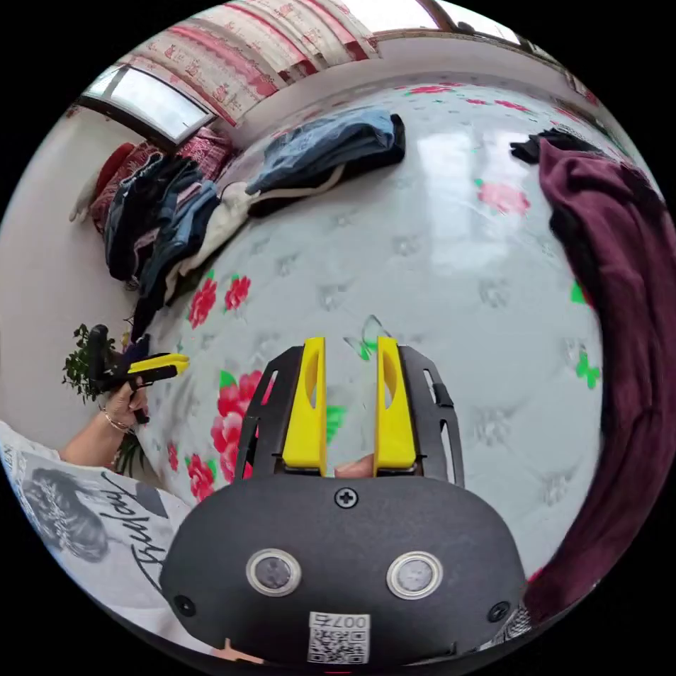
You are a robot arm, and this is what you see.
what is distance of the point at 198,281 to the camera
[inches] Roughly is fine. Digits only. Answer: 23
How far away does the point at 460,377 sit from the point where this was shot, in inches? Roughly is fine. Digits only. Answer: 8
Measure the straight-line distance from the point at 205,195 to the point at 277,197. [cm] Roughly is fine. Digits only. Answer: 34
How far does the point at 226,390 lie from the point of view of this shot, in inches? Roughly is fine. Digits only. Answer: 13
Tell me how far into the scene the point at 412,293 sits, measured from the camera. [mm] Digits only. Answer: 248
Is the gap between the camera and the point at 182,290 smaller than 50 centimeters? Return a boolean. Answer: False
